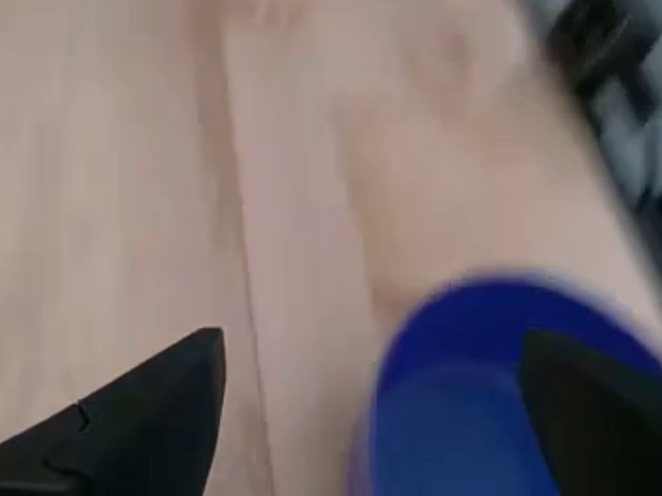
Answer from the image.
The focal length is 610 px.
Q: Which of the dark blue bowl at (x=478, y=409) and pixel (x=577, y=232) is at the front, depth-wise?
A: the dark blue bowl at (x=478, y=409)
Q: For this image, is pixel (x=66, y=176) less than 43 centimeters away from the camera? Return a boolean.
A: true
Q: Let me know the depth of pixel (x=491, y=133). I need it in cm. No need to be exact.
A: 33 centimeters
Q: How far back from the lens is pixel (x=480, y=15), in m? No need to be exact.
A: 0.40 meters
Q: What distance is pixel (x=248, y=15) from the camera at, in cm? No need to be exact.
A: 31 centimeters
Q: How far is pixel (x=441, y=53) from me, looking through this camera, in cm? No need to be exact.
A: 35 centimeters
